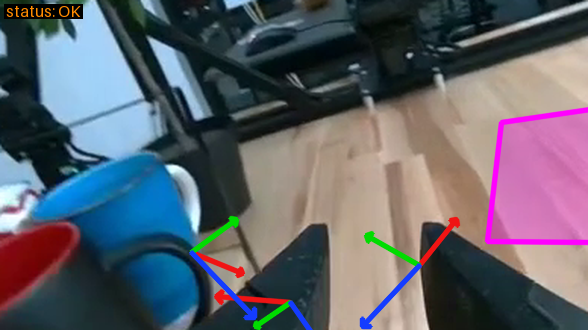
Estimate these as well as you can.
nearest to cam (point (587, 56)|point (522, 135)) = point (522, 135)
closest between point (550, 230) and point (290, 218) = point (550, 230)
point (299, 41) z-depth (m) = 1.060
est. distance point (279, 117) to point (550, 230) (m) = 0.507
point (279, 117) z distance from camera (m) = 0.792
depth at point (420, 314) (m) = 0.326
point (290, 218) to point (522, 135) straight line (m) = 0.252
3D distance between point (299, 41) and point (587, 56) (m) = 0.597
